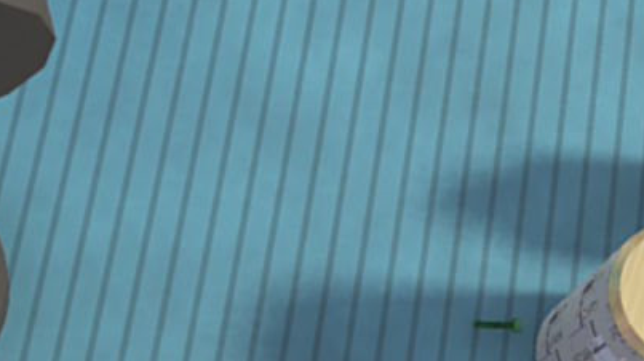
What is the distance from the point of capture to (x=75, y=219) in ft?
2.50

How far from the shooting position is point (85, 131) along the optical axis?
77.7cm

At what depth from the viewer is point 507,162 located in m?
0.80

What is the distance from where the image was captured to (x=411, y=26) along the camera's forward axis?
0.82m

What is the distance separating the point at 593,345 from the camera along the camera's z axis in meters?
0.69

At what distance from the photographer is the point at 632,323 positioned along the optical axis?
0.65 m

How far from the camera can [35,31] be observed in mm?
406

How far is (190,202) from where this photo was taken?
0.77 metres

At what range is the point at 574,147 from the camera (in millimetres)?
811
